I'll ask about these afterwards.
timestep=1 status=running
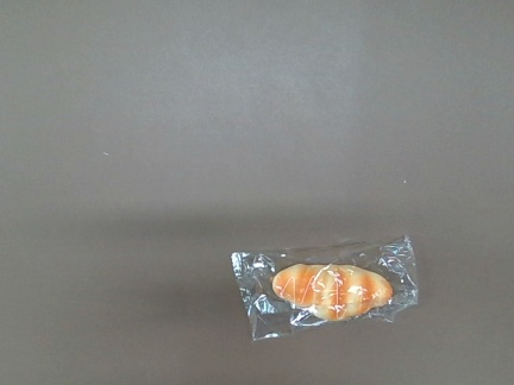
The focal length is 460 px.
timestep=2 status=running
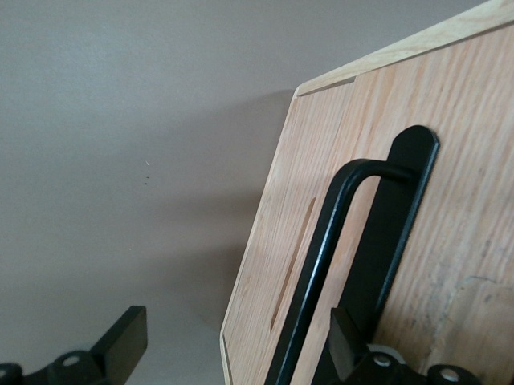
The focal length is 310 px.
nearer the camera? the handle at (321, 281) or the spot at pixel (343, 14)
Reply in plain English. Looks like the handle at (321, 281).
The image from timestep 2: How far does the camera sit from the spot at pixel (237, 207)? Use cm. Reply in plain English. That's 39 centimeters.
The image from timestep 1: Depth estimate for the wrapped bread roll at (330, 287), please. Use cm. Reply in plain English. That's 50 centimeters.
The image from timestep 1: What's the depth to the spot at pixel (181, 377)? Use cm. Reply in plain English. 54 centimeters or so.
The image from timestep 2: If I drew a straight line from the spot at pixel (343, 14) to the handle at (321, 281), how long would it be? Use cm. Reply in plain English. About 36 centimeters apart.
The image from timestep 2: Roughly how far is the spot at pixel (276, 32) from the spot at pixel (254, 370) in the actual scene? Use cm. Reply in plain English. Just about 35 centimeters.
